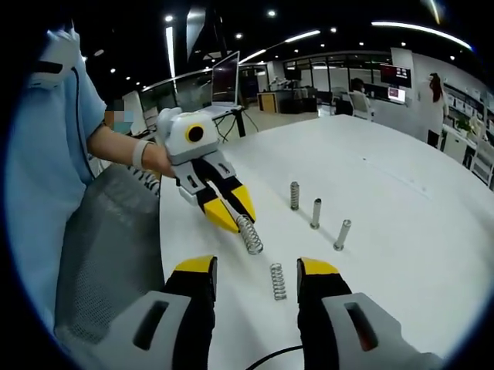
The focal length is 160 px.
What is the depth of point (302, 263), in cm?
9.7
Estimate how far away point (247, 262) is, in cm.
22.6
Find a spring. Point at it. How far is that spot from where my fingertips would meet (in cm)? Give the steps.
Where the fingertips would meet: at (258, 263), depth ≈ 12.5 cm
Spring: at (251, 238), depth ≈ 16.4 cm
Forward = object depth − fingertip depth = 16.4 − 12.5 = 3.9 cm
Right of the fingertips ≈ -0.7 cm
Down from the fingertips ≈ -1.0 cm
Straight-line distance = √(forward² + right² + down²) = √(3.9² + (-0.7)² + (-1.0)²) = 4.1 cm
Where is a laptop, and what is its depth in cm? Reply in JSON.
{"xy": [225, 71], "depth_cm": 58.5}
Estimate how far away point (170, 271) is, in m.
0.22
